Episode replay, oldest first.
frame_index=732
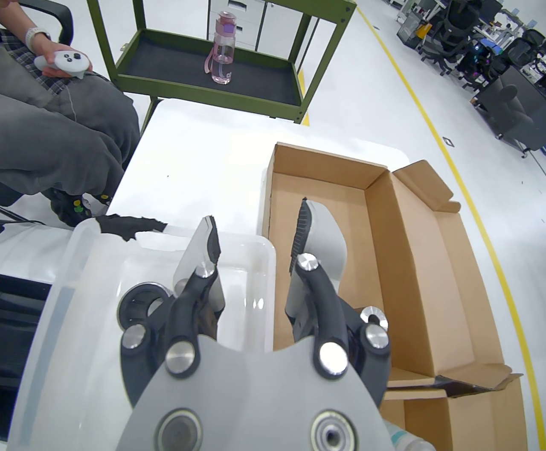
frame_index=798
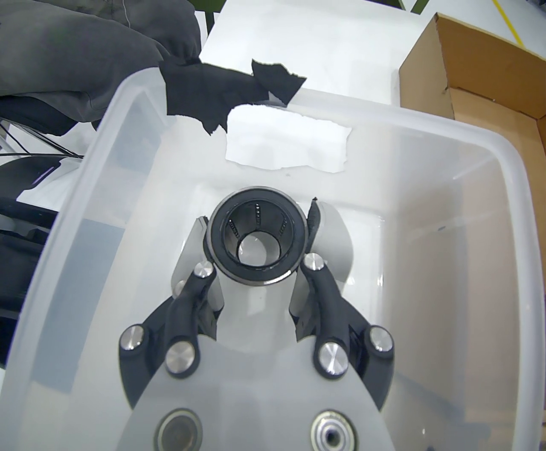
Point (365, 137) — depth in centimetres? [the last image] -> 10.4 cm
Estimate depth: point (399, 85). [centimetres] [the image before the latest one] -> 215.6 cm
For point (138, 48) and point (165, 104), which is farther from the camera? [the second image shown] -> Point (138, 48)
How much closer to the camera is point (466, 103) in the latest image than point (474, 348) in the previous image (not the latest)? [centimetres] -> 10.4 cm
